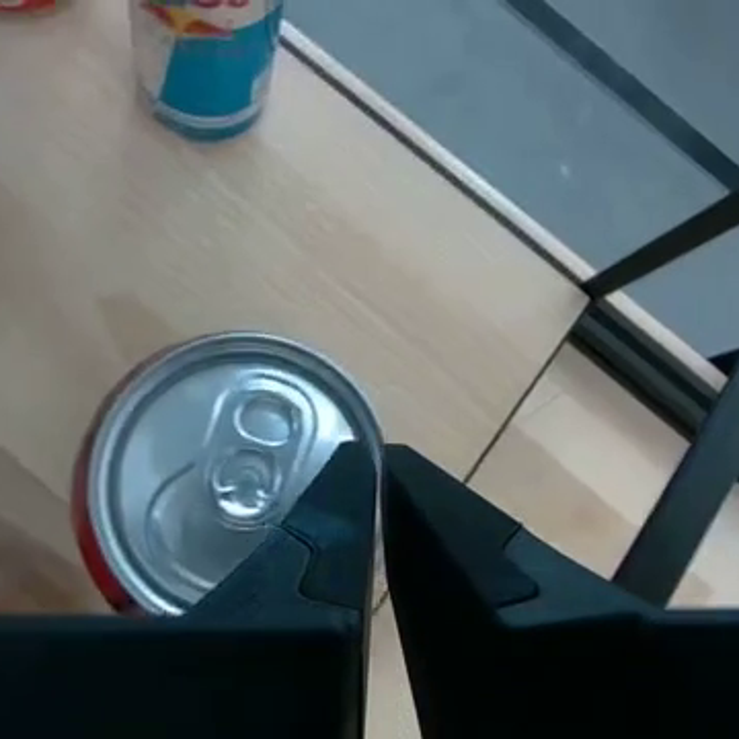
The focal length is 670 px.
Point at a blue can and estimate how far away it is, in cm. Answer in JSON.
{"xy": [200, 40], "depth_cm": 21.2}
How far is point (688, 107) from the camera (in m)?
1.490
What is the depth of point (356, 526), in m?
0.075
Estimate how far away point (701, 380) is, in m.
0.312
